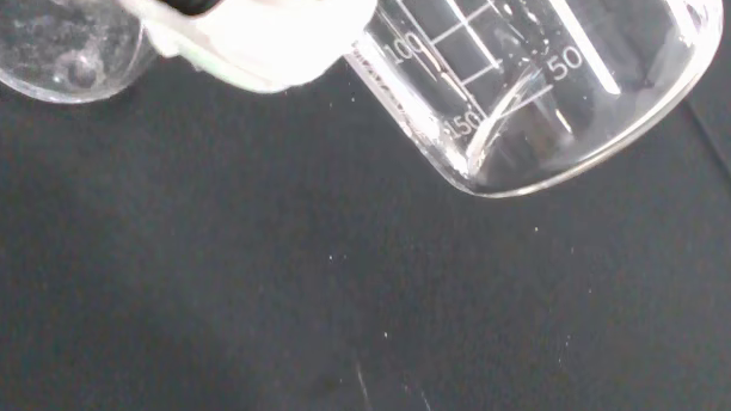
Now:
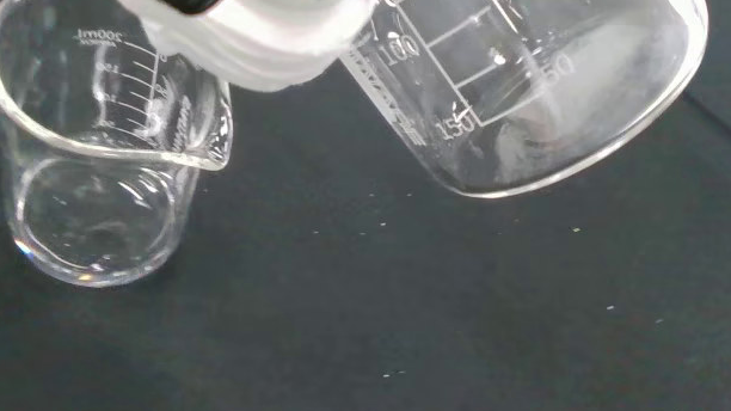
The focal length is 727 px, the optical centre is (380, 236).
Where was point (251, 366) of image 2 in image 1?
[201, 223]
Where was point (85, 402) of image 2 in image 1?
[21, 227]
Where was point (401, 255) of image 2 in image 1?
[364, 139]
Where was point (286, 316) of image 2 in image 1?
[243, 178]
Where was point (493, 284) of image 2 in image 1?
[441, 188]
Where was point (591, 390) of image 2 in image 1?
[504, 305]
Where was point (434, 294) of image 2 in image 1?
[387, 186]
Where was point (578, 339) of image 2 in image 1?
[503, 256]
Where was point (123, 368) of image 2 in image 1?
[67, 199]
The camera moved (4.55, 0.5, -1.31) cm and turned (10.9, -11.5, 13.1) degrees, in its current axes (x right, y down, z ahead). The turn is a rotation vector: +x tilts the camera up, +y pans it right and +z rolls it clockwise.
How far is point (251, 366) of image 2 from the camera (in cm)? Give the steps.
Match in image 1: (201, 223)
Lens distortion: small
With the camera's turn undone = (201, 223) rotated by (-10.9, 11.5, -13.1) degrees = (365, 385)
Shift in x = 365 - 251 = 114 px
Pixels from centre = 365 - 380 = -15 px
Depth = (focal length * move right - pixels from centre * move ahead) / shift = (727 * 4.55 - (-15) * (-1.31)) / 114 = (3307.85 - 19.65) / 114 = 3288.2 / 114 = 28.8 cm
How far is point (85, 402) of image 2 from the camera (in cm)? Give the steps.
Match in image 1: (21, 227)
Lens distortion: small
With the camera's turn undone = (21, 227) rotated by (-10.9, 11.5, -13.1) degrees = (203, 424)
Shift in x = 203 - 85 = 118 px
Pixels from centre = 203 - 380 = -177 px
Depth = (focal length * move right - pixels from centre * move ahead) / shift = (727 * 4.55 - (-177) * (-1.31)) / 118 = (3307.85 - 231.87) / 118 = 3075.98 / 118 = 26.1 cm
